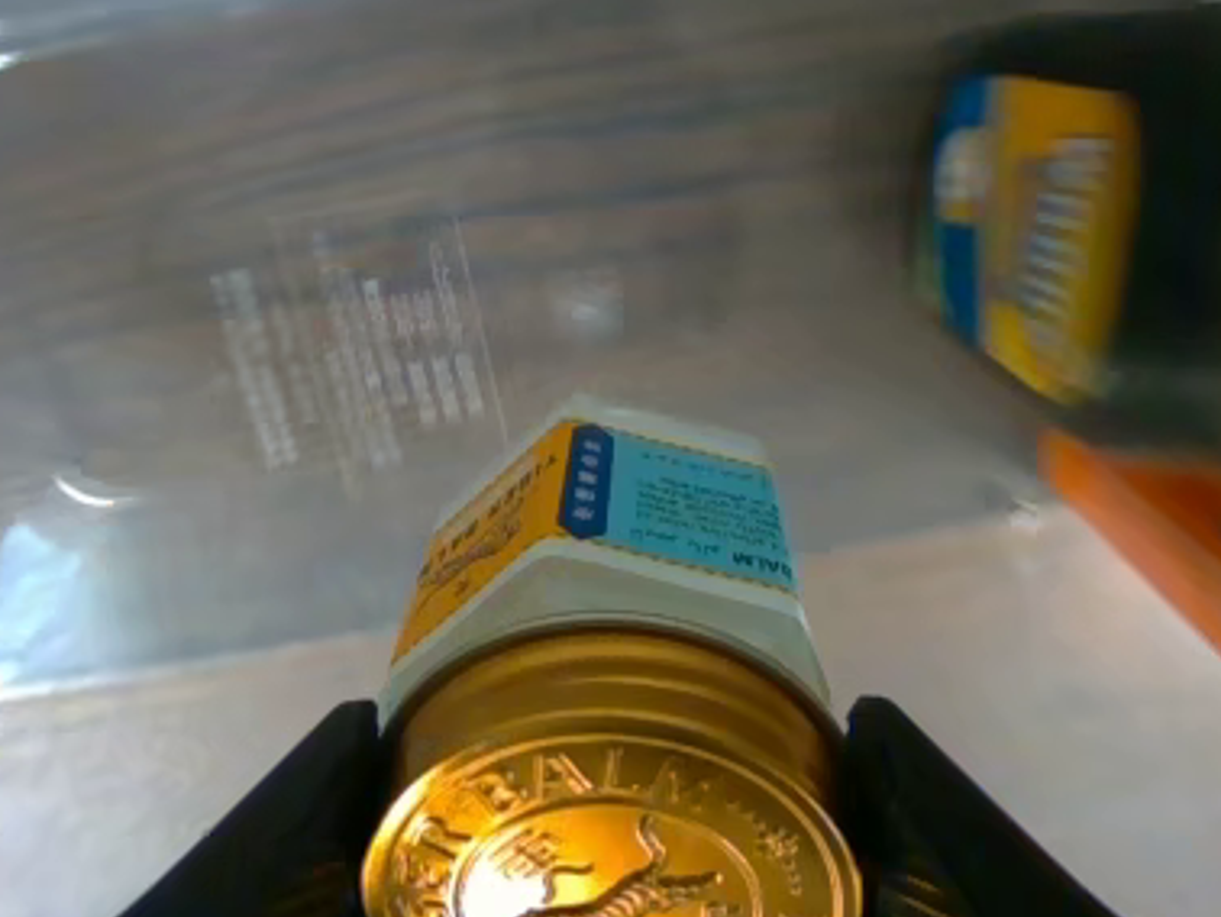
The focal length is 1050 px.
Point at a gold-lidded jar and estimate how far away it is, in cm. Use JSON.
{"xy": [605, 831], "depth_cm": 7.5}
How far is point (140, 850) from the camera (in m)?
0.210
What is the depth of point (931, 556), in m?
0.197
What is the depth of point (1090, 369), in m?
0.119
